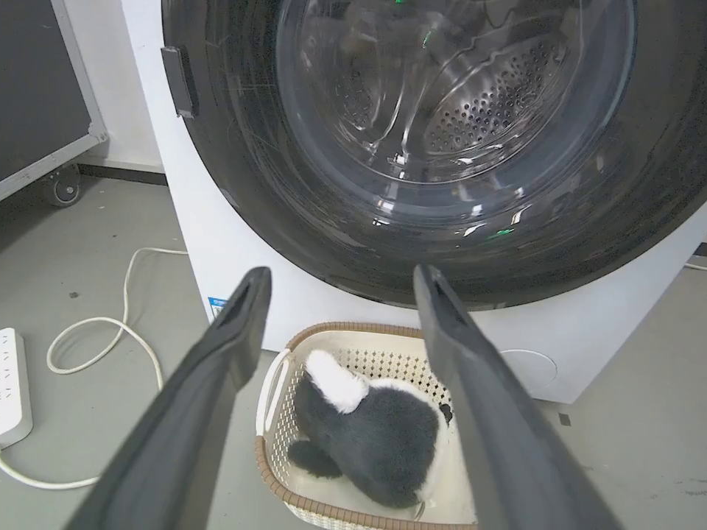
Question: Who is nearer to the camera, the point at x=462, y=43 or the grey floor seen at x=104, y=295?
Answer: The point at x=462, y=43

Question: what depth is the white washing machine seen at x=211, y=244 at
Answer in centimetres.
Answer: Approx. 48.8 cm

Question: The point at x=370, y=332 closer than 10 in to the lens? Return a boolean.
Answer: False

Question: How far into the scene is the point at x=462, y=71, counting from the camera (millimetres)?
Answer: Approx. 343 mm

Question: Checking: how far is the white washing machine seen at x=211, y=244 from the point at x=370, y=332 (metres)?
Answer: Approx. 0.252 m

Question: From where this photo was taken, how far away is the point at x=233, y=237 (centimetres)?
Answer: Approx. 47.4 cm

